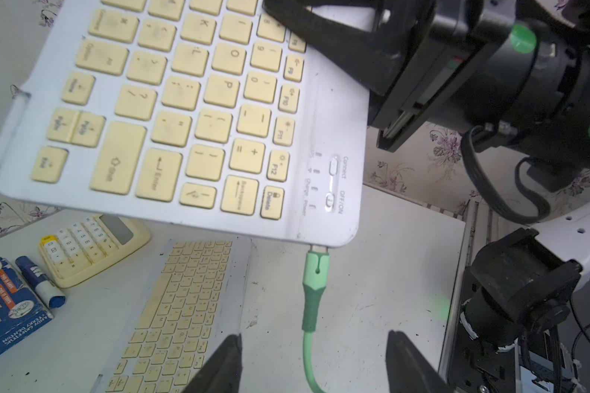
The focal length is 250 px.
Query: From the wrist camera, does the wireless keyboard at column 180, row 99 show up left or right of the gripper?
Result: Left
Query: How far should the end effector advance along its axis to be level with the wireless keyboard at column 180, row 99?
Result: Around 2.2 in
